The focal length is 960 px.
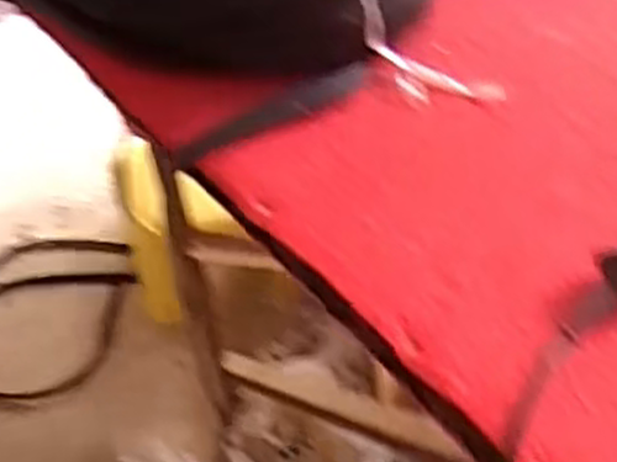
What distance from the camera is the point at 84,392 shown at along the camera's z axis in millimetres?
1609

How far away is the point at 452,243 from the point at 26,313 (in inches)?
43.95

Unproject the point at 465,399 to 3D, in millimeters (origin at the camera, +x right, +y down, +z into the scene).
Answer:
(113, 120, 687)

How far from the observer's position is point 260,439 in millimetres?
1474

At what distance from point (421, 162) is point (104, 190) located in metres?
1.081

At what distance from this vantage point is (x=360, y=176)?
2.625ft

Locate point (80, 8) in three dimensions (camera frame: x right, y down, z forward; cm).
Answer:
(-21.0, -20.7, 88.4)

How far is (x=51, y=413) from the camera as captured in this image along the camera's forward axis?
5.228ft

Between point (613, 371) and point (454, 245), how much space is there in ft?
0.507

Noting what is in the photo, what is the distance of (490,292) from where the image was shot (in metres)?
0.729

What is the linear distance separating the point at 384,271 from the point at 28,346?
1.058 metres

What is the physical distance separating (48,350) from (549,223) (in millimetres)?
1105

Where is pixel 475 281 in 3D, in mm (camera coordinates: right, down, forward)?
(129, 39, 737)

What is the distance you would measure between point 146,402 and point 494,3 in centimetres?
95.9

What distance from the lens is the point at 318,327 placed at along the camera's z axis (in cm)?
162.3

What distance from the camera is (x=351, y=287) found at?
2.470ft

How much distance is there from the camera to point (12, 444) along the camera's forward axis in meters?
1.566

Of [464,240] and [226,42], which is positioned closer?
[464,240]

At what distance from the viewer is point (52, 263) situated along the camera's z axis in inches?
68.73
